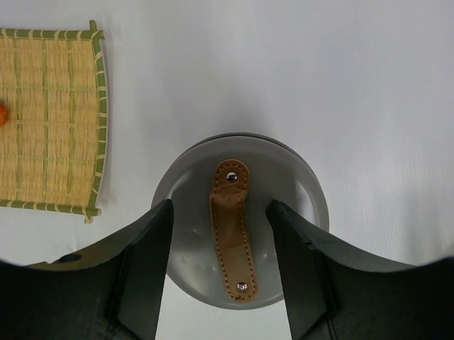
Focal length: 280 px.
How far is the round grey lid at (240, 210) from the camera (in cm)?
16.3
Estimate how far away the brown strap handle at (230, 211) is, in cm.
16.0
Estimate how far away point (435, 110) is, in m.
0.298
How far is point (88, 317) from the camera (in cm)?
6.2
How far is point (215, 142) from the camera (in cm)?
15.1
